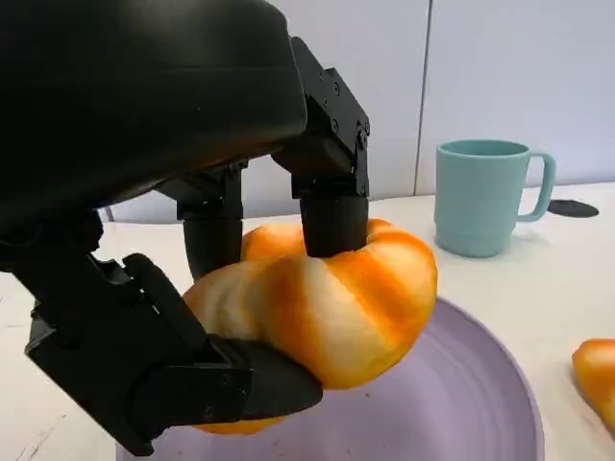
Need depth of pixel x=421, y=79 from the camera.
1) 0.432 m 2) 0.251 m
1
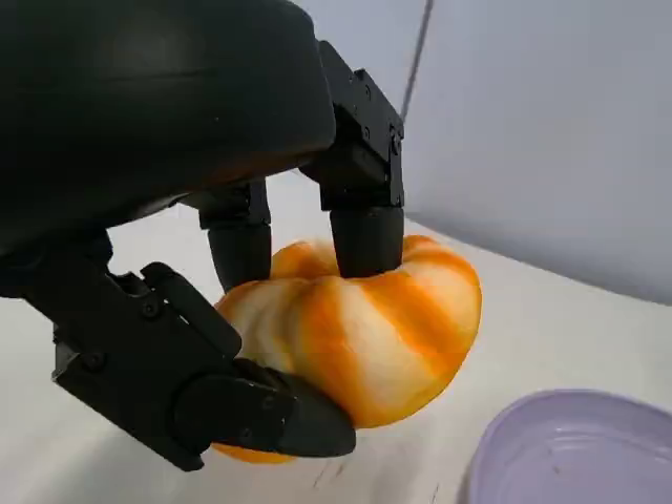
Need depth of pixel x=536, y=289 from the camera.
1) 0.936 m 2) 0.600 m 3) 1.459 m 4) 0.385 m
4
